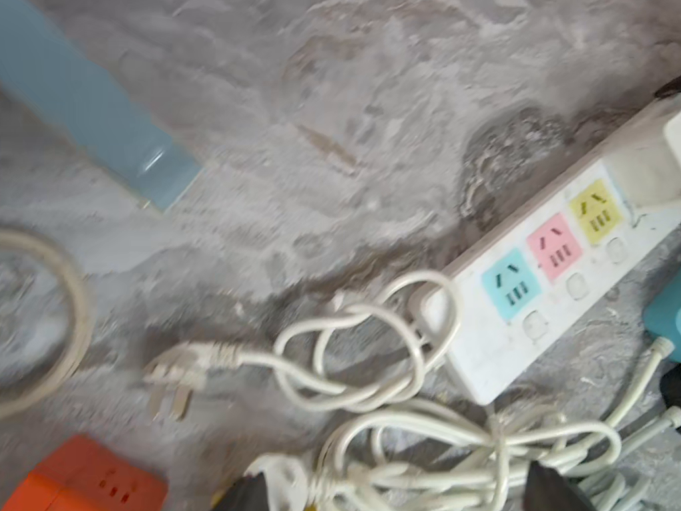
To move the white power strip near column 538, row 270 farther from the frame's centre, would a right or left pan of the camera help? -> left
Is the pixel column number of the bare yellow outlet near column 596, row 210 lower than that of the image's centre column? -> no
Were the photo reflected across its horizontal midline, where would the white power strip end up, left or right? -> right
